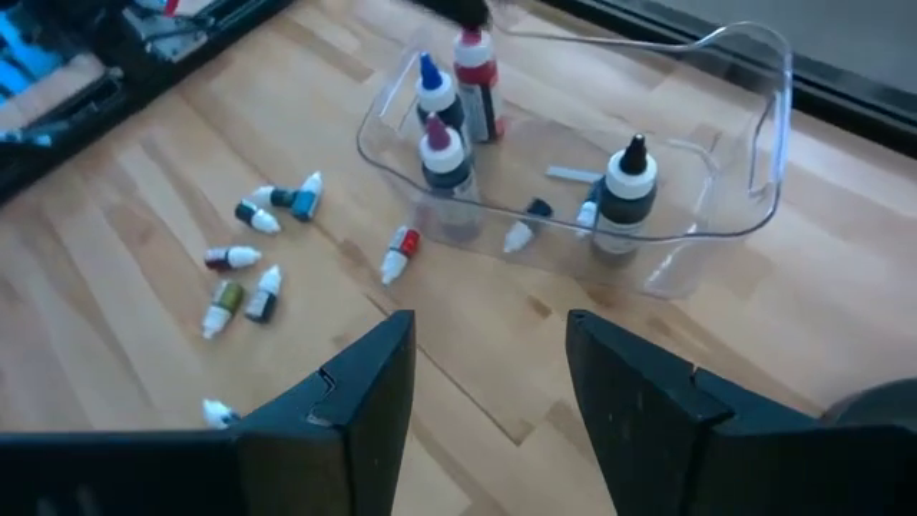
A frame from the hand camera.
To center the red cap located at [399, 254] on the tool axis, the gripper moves 5.7 cm left and 7.3 cm down.
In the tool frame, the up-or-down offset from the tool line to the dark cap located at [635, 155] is 1.7 cm up.
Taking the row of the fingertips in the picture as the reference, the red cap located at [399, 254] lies above it.
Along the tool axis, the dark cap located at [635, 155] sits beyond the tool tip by 17.1 cm.
